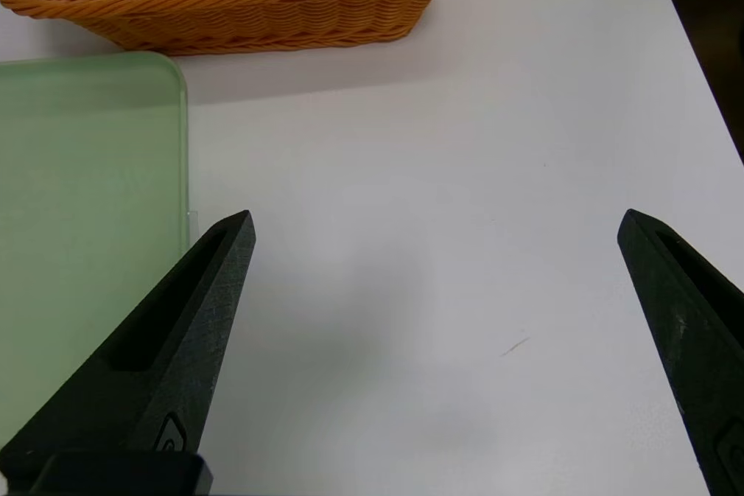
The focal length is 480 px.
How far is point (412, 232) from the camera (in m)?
0.324
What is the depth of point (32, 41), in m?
0.362
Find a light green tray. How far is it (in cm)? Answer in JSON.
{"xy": [54, 135], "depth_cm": 33.4}
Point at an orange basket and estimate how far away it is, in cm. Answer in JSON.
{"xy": [169, 15], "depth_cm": 29.8}
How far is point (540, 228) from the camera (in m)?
0.329
